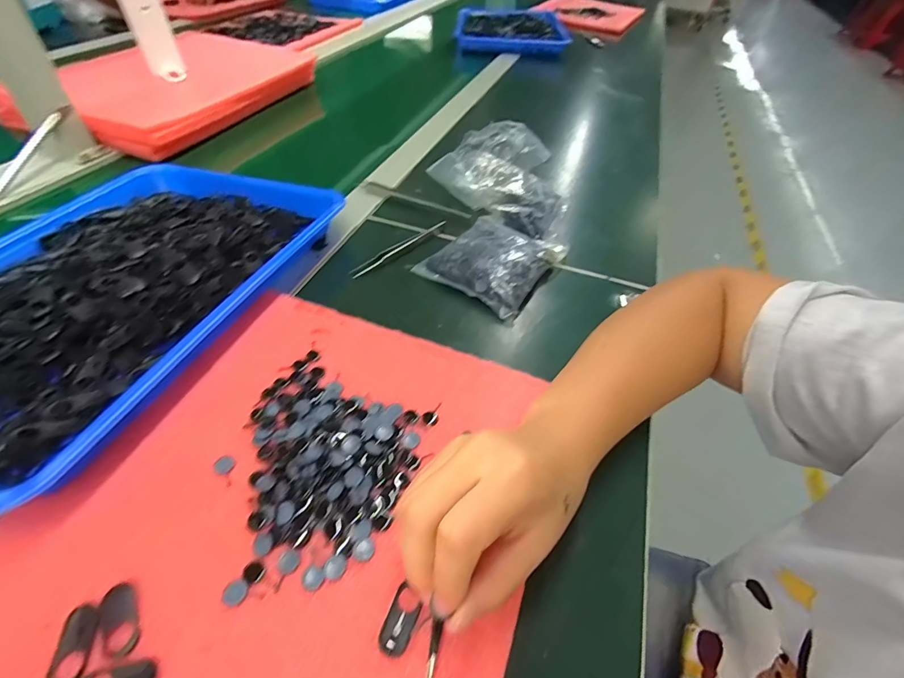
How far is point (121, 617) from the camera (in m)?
0.187
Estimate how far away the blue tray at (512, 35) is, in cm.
97.2
